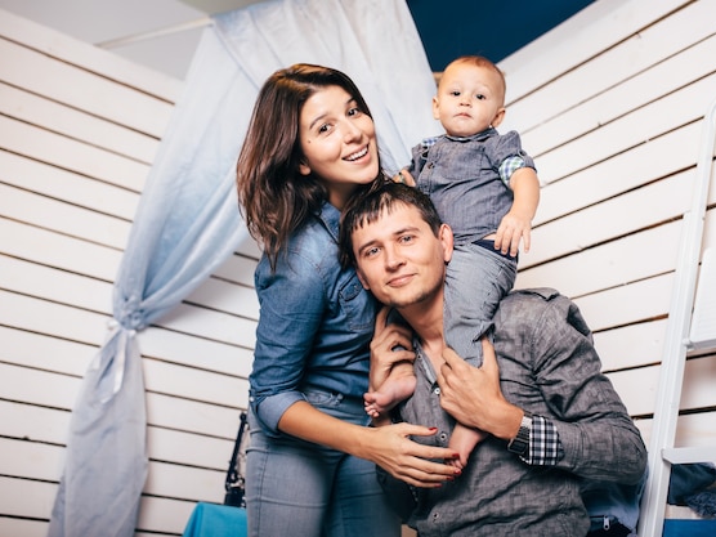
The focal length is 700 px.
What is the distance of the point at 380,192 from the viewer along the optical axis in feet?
5.04

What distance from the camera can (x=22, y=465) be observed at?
250 cm

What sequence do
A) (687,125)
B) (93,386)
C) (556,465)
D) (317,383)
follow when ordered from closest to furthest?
(556,465) → (317,383) → (687,125) → (93,386)

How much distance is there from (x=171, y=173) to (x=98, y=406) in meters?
0.87

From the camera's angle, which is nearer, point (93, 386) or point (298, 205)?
point (298, 205)

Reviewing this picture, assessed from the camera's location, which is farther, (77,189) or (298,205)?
(77,189)

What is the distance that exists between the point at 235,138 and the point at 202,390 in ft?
3.36

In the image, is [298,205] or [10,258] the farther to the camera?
[10,258]

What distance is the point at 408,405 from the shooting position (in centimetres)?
148

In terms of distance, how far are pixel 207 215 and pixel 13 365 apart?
0.87 metres

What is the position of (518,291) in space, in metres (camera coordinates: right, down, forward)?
(0.34, 0.05, 1.47)

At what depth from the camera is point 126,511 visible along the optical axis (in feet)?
8.00

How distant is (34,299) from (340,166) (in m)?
1.60

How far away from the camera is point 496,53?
9.23 feet

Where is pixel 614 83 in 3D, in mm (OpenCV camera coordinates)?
(875, -632, 2366)

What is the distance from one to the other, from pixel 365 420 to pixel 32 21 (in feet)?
7.12

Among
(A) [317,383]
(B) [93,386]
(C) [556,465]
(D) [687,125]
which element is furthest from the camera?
(B) [93,386]

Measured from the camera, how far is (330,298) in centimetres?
149

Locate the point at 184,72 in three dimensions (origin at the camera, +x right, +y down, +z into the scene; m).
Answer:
(-0.74, -0.83, 3.00)

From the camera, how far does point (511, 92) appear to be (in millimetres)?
2799

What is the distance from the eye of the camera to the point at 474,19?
8.81 feet

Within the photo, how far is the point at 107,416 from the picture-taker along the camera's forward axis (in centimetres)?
252

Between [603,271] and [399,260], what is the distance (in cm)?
102
